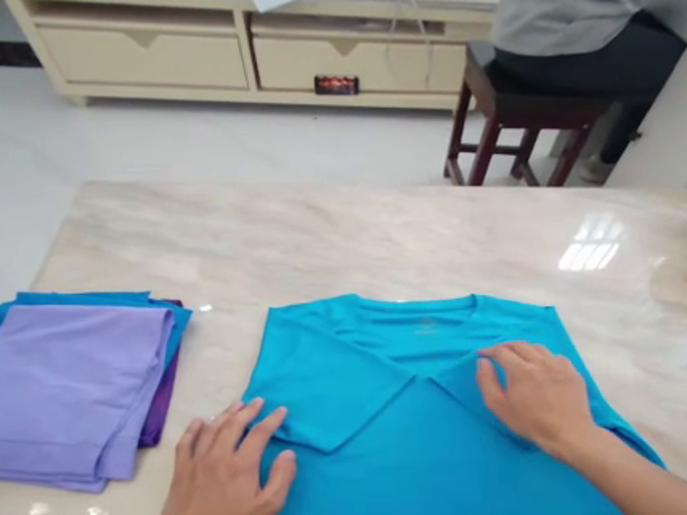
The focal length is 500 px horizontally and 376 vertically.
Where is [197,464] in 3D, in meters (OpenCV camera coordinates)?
(-0.132, 0.242, 0.417)

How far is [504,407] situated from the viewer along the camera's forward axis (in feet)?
1.397

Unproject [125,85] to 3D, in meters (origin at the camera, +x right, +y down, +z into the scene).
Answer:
(-0.708, -0.716, 2.052)

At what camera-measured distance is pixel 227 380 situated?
53.8 centimetres

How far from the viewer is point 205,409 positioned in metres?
0.502

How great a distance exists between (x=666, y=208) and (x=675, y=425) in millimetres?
553

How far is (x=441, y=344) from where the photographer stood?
0.563 m

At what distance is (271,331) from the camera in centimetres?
59.9

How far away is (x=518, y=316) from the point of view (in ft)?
1.992

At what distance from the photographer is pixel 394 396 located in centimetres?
50.3

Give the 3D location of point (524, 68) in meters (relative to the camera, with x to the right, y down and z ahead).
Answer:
(0.430, -0.561, 1.314)

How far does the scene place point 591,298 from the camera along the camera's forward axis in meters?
0.654

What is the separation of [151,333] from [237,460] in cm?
20.8

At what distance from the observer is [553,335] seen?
1.901 ft

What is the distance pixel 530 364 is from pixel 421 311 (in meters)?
0.203
